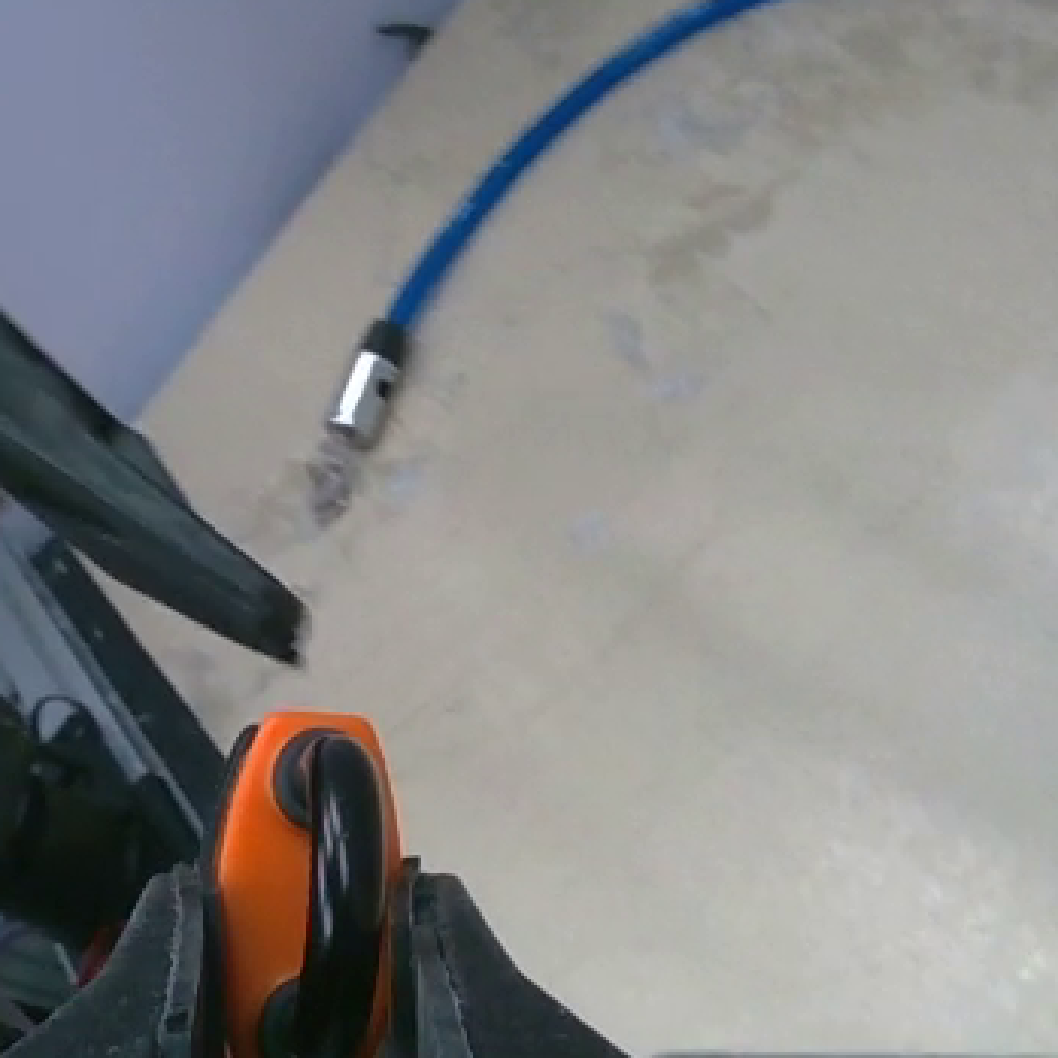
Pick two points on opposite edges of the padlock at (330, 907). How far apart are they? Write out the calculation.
Physical size ≈ 1.6 cm
Edges: (219, 907), (395, 907)
Size in the image = 395 - 219 = 176 px
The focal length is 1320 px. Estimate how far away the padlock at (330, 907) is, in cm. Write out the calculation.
Depth = focal length · physical size / size in the image = 1320 · 1.6 / 176 = 12.0 cm
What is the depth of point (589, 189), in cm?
62.5
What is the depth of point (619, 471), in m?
0.540
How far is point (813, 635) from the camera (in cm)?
45.2
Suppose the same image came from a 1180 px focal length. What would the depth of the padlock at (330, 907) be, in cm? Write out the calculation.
Depth = focal length · physical size / size in the image = 1180 · 1.6 / 176 = 10.7 cm
